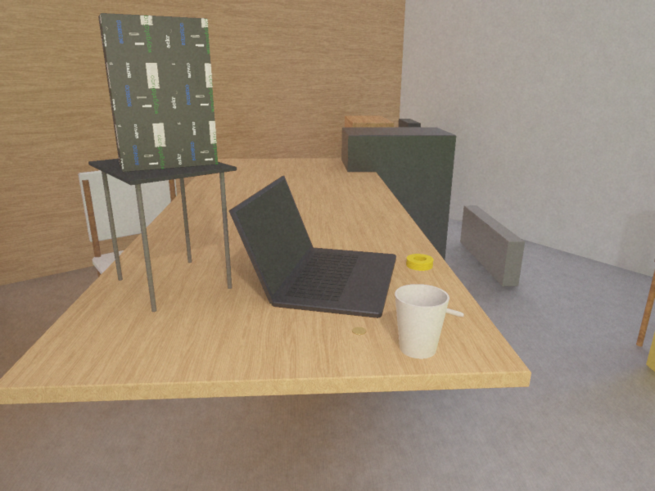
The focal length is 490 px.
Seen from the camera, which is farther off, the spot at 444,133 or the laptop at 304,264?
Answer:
the spot at 444,133
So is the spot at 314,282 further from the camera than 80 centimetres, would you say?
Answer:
yes
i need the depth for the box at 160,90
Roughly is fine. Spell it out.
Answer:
eighty-nine centimetres
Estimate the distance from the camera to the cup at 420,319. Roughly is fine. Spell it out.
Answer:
seventy-six centimetres
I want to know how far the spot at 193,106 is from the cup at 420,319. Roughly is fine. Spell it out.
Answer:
fifty-eight centimetres
